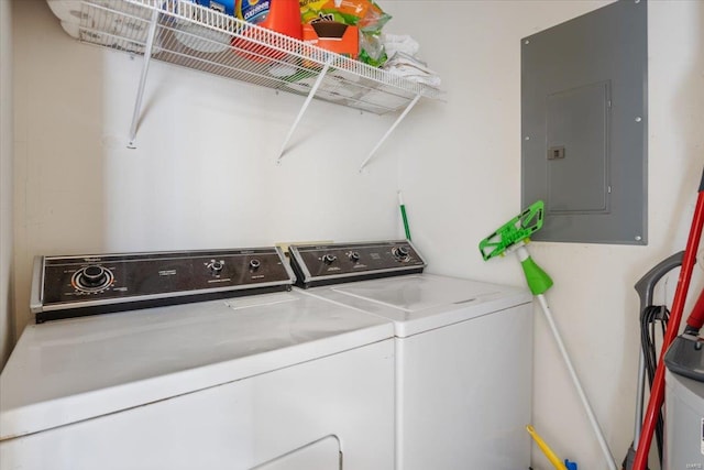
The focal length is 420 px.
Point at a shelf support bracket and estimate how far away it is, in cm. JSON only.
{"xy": [143, 79], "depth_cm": 104.4}
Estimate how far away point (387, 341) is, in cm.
88.6
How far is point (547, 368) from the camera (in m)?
1.26
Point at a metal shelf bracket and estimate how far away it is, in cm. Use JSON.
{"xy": [304, 108], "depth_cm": 126.9}
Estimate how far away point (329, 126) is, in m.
1.55
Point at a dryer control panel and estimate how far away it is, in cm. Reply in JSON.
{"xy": [152, 279], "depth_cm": 102.2}
